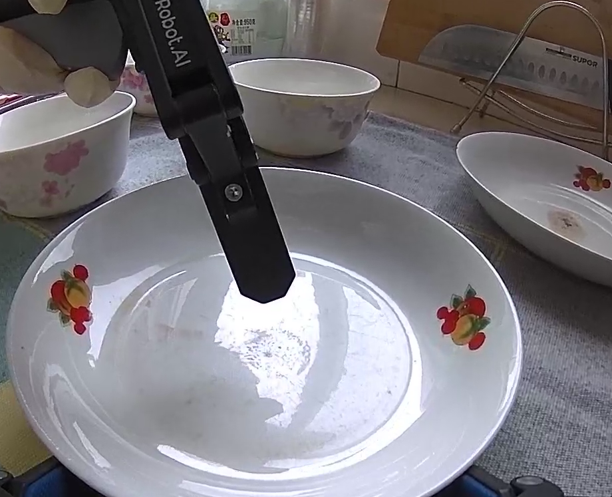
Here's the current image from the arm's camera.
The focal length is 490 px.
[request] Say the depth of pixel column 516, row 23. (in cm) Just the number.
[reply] 38.1
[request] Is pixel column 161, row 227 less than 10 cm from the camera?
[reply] No
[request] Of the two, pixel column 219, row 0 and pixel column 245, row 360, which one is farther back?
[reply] pixel column 219, row 0
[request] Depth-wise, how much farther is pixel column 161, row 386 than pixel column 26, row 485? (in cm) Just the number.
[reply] 6.6
